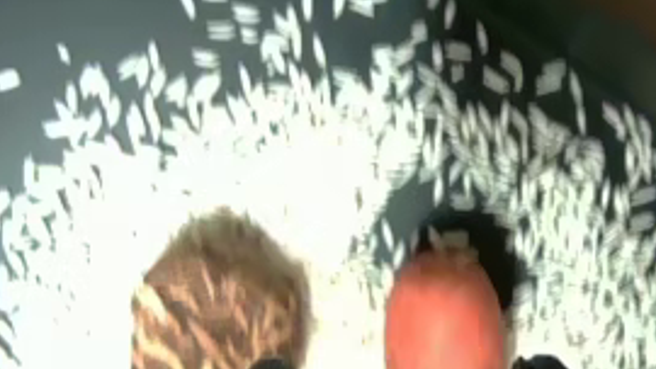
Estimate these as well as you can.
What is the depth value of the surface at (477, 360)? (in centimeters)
The surface at (477, 360) sits about 17.8 centimeters away.

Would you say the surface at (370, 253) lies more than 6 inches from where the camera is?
yes

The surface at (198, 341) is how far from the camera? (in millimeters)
188 millimeters, roughly.

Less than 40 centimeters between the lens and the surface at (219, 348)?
yes

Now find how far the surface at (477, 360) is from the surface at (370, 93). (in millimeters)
About 69 millimeters.

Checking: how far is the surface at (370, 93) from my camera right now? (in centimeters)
The depth is 19.6 centimeters.

